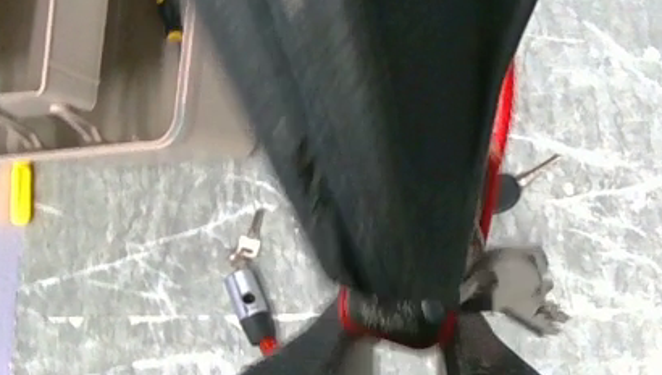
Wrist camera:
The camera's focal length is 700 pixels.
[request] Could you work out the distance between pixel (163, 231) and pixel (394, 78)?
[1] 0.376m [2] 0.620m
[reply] [2]
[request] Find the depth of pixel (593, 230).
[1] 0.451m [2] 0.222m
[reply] [1]
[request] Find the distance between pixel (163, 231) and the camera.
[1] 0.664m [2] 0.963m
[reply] [1]
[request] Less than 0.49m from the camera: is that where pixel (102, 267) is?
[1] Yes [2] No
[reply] [2]
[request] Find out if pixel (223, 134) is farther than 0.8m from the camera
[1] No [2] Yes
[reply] [1]
